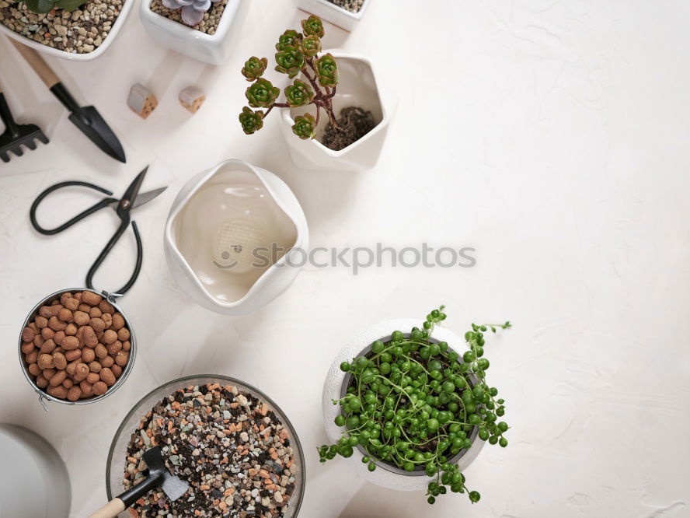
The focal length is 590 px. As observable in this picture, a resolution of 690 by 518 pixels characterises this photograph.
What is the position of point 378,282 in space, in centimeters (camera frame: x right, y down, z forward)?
(6, 4, 110)

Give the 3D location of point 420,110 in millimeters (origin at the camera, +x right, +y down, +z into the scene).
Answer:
(143, -281, 1108)

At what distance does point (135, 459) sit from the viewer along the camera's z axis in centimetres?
99

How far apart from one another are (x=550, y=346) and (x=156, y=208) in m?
0.78

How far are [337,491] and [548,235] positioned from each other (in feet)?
2.05

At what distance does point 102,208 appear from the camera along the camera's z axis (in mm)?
1091

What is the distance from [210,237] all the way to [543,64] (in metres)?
0.71

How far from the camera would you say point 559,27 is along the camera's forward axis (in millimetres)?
1117

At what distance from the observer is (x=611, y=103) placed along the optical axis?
1.13 metres

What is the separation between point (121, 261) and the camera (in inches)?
43.0

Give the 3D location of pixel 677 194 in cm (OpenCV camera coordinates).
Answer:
(64, -13, 113)

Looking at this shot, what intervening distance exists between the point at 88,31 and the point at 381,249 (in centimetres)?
63

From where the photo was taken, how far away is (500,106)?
1114mm

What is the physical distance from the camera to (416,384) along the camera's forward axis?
853 mm

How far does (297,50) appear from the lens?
853 mm

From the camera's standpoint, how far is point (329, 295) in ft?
3.60

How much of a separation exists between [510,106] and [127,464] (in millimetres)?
943

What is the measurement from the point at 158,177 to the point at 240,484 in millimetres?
568
